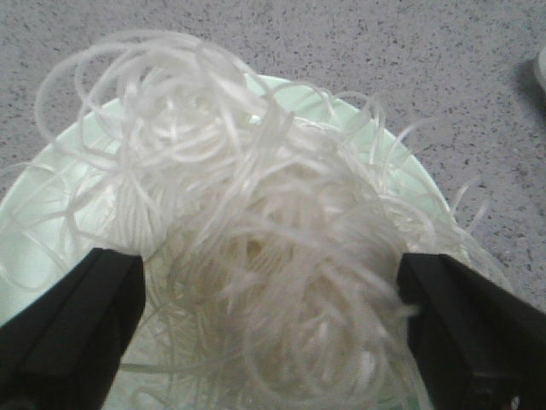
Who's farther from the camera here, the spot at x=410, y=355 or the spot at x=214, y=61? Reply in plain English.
Out of the spot at x=410, y=355 and the spot at x=214, y=61, the one further from the camera is the spot at x=214, y=61.
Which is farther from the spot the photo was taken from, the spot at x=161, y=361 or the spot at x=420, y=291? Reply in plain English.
Measured from the camera, the farther of the spot at x=161, y=361 and the spot at x=420, y=291 is the spot at x=161, y=361.
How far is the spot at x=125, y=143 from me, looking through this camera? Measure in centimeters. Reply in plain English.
In this image, the depth of the spot at x=125, y=143 is roughly 13.4 centimeters.
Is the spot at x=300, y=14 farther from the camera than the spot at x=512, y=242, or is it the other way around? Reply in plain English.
When the spot at x=300, y=14 and the spot at x=512, y=242 are compared by camera distance, the farther is the spot at x=300, y=14.
